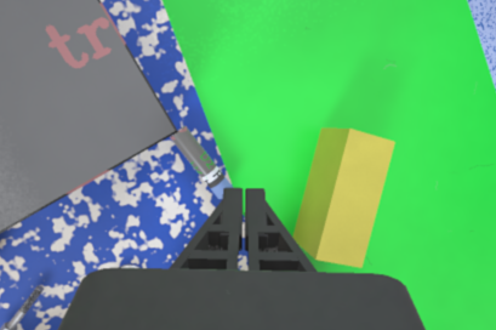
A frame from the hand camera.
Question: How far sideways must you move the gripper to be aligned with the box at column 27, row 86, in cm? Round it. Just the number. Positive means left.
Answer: 7

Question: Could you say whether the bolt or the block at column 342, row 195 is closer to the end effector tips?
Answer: block

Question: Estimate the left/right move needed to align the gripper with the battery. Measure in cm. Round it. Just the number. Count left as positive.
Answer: 2

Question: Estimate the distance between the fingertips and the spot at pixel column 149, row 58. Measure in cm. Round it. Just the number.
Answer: 9

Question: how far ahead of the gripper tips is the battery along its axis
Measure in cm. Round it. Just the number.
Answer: 3

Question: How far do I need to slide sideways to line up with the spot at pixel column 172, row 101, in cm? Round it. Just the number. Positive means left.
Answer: 4

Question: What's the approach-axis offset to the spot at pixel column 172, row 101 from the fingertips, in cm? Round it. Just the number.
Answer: 5

